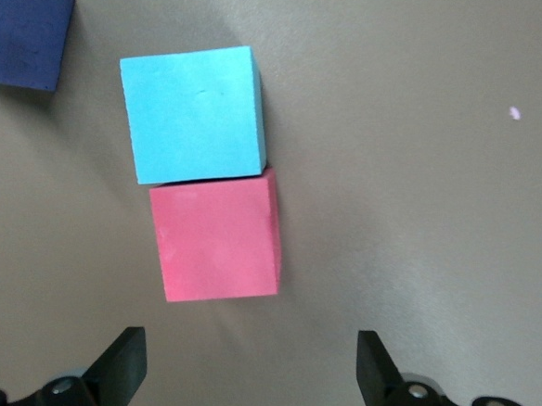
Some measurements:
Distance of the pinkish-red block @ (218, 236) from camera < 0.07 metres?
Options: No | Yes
No
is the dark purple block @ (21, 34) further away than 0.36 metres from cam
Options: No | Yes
No
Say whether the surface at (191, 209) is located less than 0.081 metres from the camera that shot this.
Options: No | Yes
No
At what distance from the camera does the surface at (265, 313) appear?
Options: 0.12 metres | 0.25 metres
0.25 metres
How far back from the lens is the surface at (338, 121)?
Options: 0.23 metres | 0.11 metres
0.23 metres
